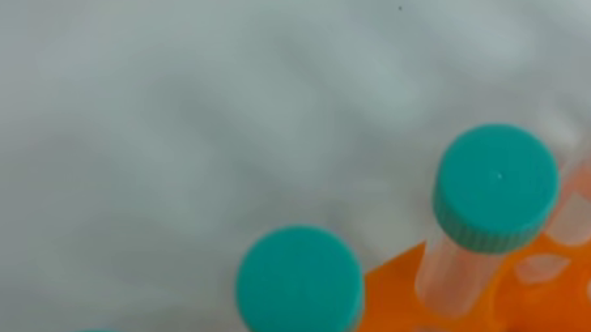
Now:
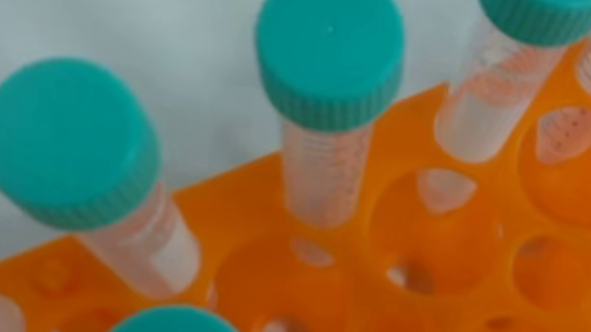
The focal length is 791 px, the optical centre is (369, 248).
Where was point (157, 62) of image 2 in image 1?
[205, 169]
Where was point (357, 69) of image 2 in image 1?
moved
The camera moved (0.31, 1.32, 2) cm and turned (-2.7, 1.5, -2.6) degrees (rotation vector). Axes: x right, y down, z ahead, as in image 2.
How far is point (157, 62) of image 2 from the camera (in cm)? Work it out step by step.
In image 1: (205, 169)
Lens distortion: small
Corrected for the turn = (205, 169) rotated by (2.7, -1.5, 2.6) degrees = (187, 123)
Shift in y = 123 - 62 = 61 px
Pixels from centre = 123 - 248 = -125 px
Depth = (focal length * move down - pixels from centre * move ahead) / shift = (791 * 1.32 - (-125) * 2) / 61 = (1044.12 - (-250)) / 61 = 1294.12 / 61 = 21.2 cm
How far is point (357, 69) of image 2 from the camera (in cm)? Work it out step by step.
In image 1: it moved, so can't triangulate
Depth ~ 9.2 cm
